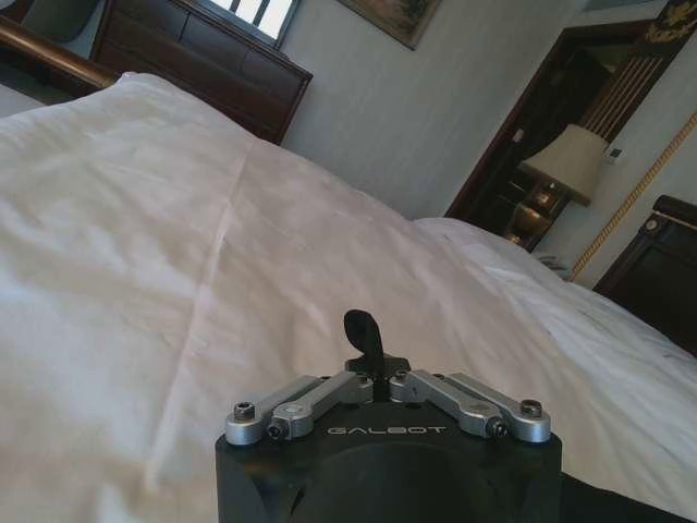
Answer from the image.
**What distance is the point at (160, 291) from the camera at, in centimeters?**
35.0

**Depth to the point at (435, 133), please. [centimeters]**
342.9

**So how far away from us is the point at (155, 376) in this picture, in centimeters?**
27.1

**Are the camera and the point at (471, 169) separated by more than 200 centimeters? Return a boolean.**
true

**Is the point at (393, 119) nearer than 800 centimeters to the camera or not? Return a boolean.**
true

